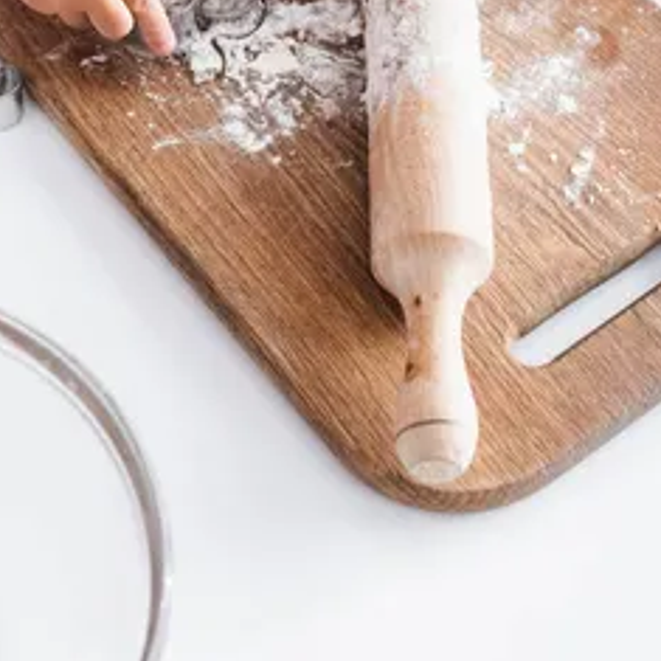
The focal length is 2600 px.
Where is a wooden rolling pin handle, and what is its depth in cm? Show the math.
Pixel: (437, 392)
Endpoints: (434, 485), (440, 293)
Span in pixels = √((440 - 434)² + (485 - 293)²) = 192 px
Physical span ≈ 7.6 cm
Depth = focal length × physical span / span in pixels = 2600 × 7.6 / 192 = 102.9 cm
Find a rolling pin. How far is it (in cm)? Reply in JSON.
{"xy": [426, 108], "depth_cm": 112.8}
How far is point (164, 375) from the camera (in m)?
1.092
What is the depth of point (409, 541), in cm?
105.1
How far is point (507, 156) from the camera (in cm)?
117.7
